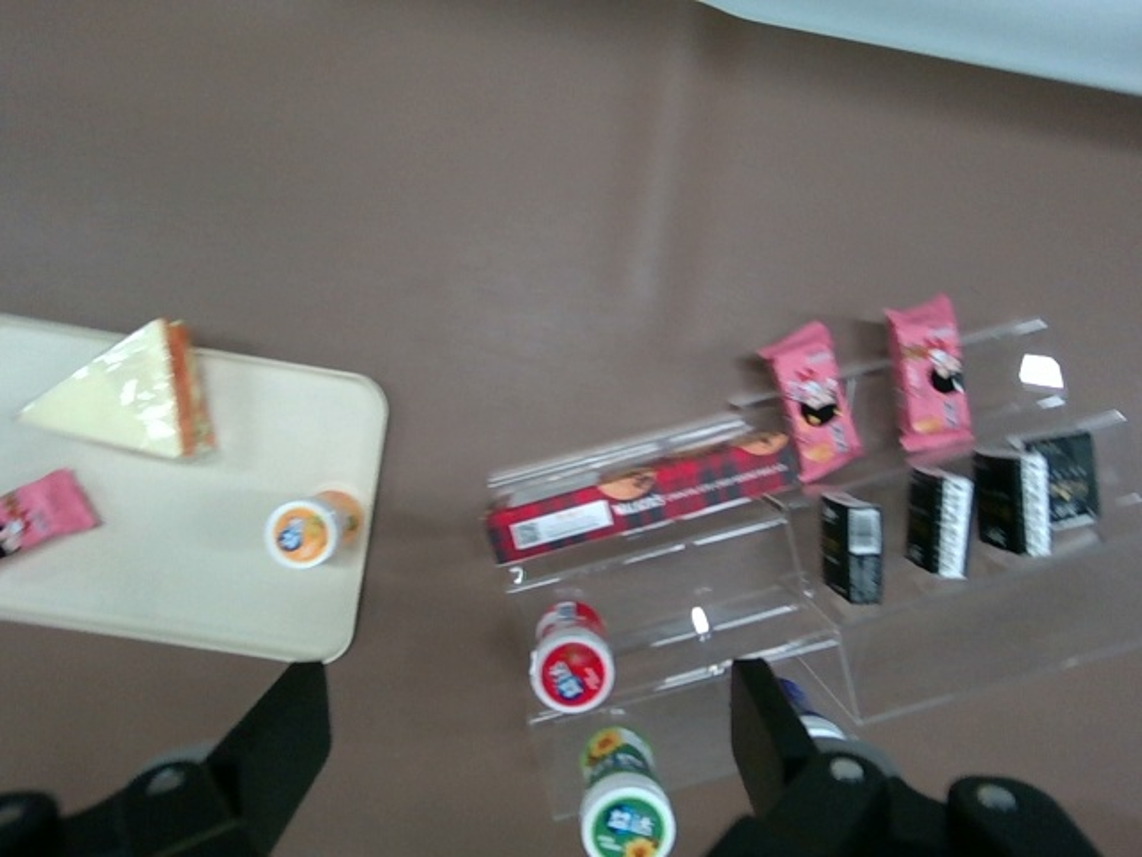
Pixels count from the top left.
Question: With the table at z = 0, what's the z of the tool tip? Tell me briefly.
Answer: The tips are 47.2 centimeters up.

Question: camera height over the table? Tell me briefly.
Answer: It's 62.5 centimeters up.

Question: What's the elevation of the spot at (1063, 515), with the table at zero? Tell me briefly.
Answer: Its height is 11.9 centimeters.

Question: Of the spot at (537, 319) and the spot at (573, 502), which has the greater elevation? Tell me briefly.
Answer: It's the spot at (573, 502).

